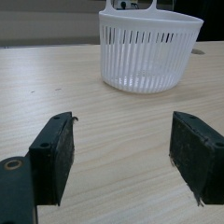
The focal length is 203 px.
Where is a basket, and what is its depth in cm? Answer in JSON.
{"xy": [148, 51], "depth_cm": 24.9}
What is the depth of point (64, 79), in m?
0.310
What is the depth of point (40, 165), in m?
0.070
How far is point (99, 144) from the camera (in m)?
0.195
